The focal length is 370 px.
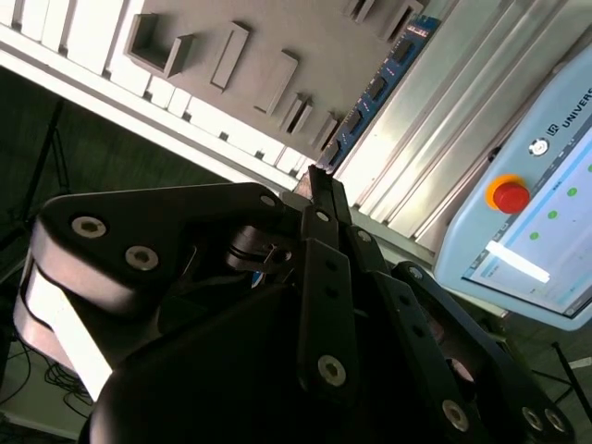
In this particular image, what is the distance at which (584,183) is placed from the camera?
35.3cm

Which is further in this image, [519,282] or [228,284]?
[519,282]

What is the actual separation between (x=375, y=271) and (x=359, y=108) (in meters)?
0.091

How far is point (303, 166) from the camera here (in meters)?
0.379

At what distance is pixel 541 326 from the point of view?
1594 millimetres

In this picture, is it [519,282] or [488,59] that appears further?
[519,282]

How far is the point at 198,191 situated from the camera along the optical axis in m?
0.100

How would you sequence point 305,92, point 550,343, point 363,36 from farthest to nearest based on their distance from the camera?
1. point 550,343
2. point 305,92
3. point 363,36

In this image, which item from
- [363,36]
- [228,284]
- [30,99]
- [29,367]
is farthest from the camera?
[29,367]

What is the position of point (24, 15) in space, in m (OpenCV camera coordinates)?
(-0.233, -0.176, 0.312)

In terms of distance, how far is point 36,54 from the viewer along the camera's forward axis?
32.8cm

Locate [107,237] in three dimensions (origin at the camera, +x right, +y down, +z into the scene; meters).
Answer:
(-0.037, 0.003, 0.072)

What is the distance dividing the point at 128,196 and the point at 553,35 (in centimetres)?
38.7

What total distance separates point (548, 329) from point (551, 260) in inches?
60.39

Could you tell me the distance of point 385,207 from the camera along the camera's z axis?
0.401 meters

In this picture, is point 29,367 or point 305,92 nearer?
point 305,92

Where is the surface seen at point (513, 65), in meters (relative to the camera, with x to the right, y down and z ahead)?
(0.199, -0.141, 0.330)

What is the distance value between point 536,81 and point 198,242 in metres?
0.370

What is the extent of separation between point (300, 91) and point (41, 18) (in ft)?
0.761

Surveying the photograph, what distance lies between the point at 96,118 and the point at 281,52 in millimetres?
1075

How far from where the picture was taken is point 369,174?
382 millimetres

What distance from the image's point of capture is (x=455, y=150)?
1.206ft

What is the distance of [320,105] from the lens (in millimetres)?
342
